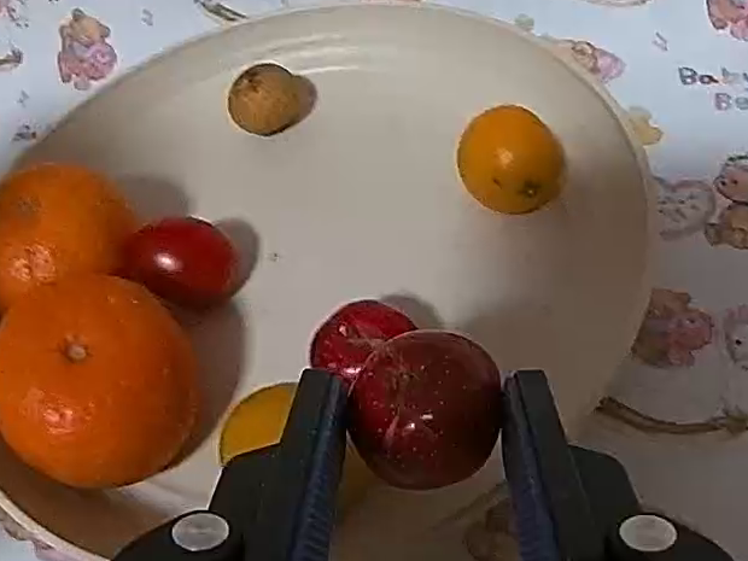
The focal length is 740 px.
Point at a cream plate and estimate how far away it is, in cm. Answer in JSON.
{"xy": [346, 205], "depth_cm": 21.4}
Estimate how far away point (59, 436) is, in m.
0.13
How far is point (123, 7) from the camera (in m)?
0.28
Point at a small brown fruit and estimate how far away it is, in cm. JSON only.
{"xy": [266, 97], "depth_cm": 23.1}
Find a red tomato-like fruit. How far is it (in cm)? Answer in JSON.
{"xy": [185, 259], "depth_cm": 18.1}
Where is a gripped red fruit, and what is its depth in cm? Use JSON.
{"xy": [426, 396], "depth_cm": 11.3}
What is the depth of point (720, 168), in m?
0.21
